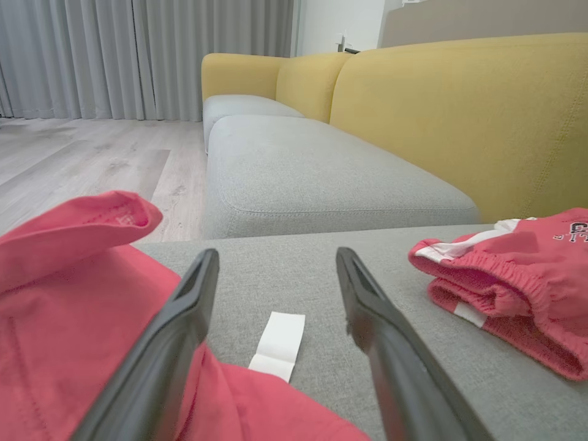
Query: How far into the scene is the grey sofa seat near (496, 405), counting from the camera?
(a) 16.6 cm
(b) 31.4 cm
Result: a
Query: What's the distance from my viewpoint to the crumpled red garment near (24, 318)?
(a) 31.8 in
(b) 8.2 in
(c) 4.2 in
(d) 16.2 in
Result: c
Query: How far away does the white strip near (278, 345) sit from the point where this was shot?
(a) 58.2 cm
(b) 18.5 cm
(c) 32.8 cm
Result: b
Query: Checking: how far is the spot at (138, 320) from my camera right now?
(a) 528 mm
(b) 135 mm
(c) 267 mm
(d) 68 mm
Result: b
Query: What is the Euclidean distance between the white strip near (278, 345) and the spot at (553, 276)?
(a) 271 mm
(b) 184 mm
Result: b
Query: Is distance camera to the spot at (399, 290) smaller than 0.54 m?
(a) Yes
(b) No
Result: a
